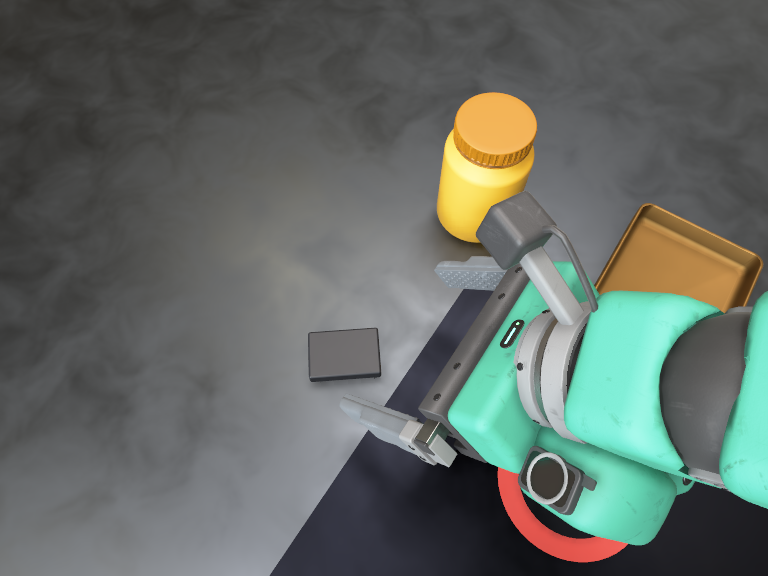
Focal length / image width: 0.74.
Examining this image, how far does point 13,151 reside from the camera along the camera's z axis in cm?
57.4

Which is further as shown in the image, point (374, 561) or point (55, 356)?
point (55, 356)

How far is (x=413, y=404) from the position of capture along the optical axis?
0.46m

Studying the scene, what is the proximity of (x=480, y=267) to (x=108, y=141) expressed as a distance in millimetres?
413

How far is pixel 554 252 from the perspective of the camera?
1.706ft

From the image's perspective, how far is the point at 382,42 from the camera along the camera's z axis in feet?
2.10

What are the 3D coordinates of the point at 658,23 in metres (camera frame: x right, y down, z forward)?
(0.311, -0.299, 0.652)

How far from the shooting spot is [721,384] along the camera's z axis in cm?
20.6

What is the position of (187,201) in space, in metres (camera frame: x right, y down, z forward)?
(-0.186, -0.082, 0.546)

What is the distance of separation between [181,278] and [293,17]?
0.34 metres

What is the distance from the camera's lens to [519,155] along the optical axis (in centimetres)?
42.6

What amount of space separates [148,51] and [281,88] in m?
0.16

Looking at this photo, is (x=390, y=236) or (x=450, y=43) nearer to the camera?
(x=390, y=236)

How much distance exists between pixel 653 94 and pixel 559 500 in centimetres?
49.7

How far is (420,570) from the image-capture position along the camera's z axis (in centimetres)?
40.6

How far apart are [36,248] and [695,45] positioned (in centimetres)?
70.9

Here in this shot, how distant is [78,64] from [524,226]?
58.7 cm

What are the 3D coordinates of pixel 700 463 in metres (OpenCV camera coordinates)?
(0.119, 0.066, 0.217)

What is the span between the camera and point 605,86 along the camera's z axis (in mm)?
610

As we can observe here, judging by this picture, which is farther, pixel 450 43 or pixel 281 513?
pixel 450 43

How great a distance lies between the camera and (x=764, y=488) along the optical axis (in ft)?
0.61

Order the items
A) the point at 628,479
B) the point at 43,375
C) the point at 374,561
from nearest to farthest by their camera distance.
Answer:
the point at 628,479 < the point at 374,561 < the point at 43,375

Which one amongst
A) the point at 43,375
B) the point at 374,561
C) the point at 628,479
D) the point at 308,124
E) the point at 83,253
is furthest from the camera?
the point at 308,124
